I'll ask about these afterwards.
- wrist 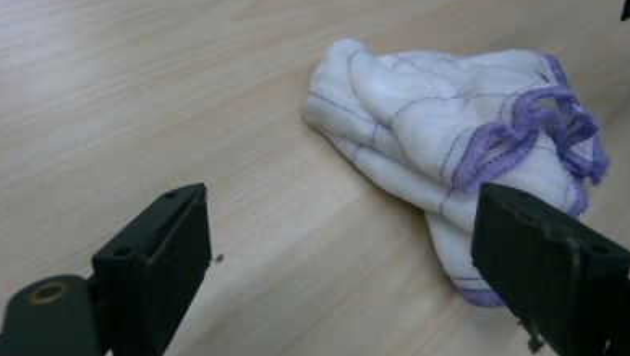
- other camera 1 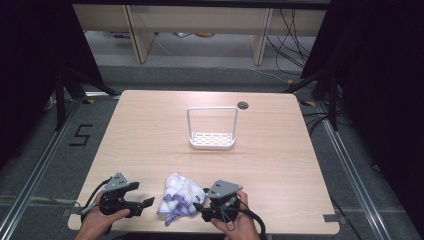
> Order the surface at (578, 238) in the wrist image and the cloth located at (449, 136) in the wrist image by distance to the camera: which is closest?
the surface at (578, 238) in the wrist image
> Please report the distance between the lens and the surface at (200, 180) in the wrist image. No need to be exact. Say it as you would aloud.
fifteen centimetres
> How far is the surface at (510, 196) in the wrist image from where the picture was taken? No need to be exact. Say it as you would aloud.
eight centimetres
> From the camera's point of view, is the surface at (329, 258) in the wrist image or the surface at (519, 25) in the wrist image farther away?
the surface at (519, 25) in the wrist image
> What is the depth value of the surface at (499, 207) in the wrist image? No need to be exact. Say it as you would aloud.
eight centimetres
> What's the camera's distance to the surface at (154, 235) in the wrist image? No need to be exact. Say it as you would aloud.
seven centimetres
